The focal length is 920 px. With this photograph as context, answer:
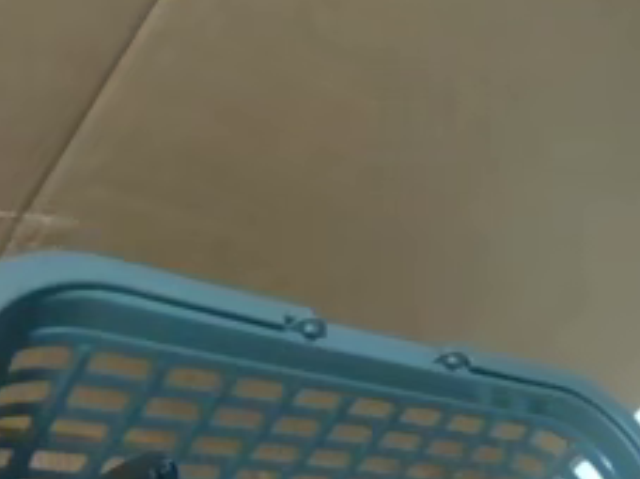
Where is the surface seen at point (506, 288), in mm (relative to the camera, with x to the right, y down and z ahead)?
(143, 39, 701)

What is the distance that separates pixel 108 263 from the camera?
1.457ft

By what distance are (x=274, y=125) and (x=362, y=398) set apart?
0.540ft

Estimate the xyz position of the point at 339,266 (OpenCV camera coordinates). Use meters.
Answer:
(0.016, 0.018, 0.647)

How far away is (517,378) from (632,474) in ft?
0.332

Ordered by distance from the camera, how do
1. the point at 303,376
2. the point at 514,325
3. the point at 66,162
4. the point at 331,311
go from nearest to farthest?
the point at 303,376
the point at 66,162
the point at 331,311
the point at 514,325

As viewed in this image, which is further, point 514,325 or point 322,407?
point 514,325

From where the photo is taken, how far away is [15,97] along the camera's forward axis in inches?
20.24

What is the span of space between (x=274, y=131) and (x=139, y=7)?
0.106 meters

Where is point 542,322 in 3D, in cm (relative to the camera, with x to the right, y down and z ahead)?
(18.3, 7.0, 74.3)

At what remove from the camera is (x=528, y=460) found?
602 millimetres

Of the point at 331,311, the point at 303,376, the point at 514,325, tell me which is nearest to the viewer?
the point at 303,376

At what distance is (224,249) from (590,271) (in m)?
0.288

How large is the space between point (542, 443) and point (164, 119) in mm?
309

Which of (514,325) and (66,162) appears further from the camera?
(514,325)

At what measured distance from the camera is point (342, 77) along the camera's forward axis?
1.766 feet

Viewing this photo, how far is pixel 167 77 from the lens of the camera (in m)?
0.520

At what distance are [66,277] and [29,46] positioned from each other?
136 mm

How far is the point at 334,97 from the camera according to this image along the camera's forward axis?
0.547m

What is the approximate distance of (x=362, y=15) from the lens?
1.678ft

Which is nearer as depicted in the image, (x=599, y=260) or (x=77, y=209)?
(x=77, y=209)

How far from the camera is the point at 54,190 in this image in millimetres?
558

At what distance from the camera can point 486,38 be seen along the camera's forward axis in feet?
1.757
